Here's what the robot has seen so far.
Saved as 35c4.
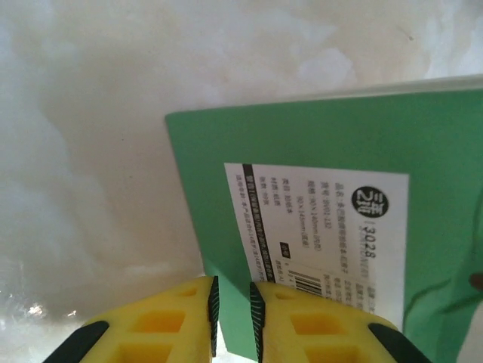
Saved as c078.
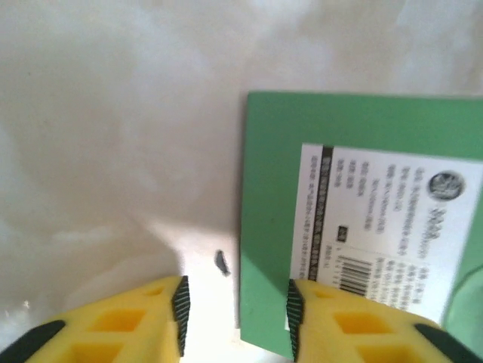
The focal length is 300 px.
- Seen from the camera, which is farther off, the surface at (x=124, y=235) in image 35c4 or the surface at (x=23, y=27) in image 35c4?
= surface at (x=124, y=235) in image 35c4
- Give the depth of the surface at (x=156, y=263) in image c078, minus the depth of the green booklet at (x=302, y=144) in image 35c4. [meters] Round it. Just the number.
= 0.03
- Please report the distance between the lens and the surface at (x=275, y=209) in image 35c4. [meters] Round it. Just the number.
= 0.07
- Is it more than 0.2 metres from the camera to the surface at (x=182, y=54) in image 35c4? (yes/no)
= no
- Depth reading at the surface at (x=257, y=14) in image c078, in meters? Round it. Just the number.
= 0.08
